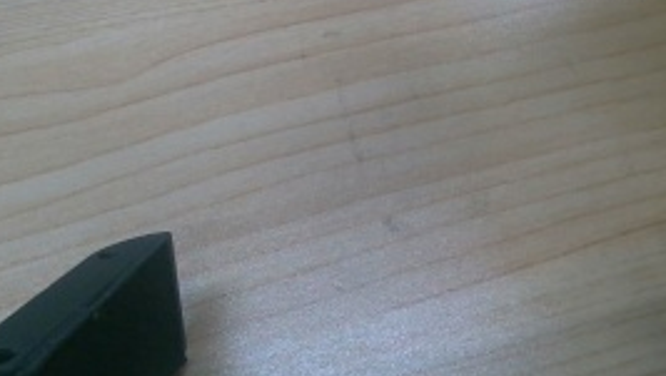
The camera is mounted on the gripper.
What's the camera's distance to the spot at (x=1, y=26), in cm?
Approximately 14.4 centimeters
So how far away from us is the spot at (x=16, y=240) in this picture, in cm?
Approximately 11.4 centimeters
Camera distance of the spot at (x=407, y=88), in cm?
Approximately 12.5 centimeters
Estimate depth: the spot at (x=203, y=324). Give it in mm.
Approximately 102 millimeters
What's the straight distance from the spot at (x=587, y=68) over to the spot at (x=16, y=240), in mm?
Approximately 130 millimeters
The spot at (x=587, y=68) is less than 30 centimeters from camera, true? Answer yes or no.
Yes
